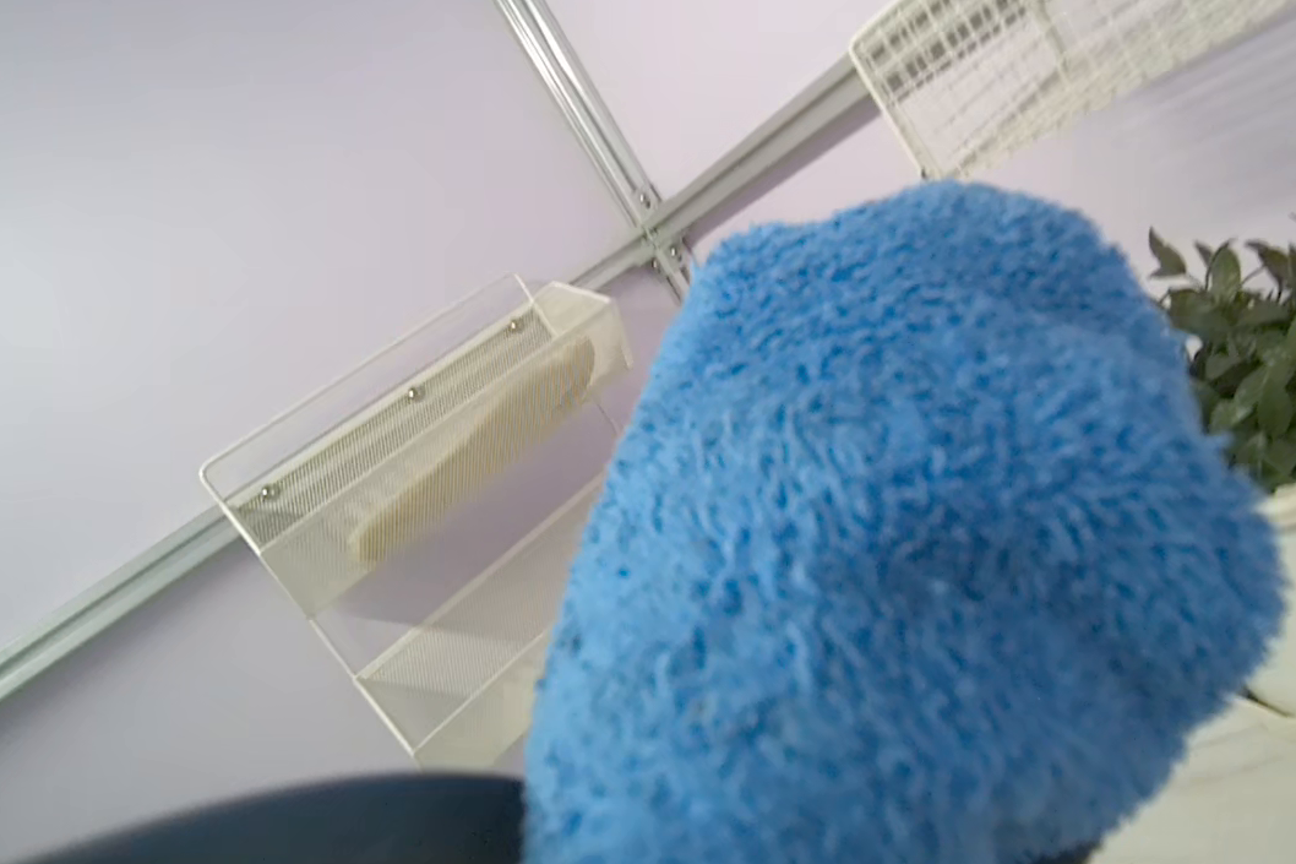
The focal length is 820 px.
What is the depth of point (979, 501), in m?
0.060
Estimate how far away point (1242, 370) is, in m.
0.377
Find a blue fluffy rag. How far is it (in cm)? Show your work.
Position in the image: (927, 593)
Opposite edges: (565, 605), (1115, 825)
Size in the image = √((1115 - 565)² + (825 - 605)²) = 592 px
Physical size ≈ 4.6 cm
Depth = focal length × physical size / size in the image = 820 × 4.6 / 592 = 6.4 cm
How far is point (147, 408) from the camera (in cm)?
65.8
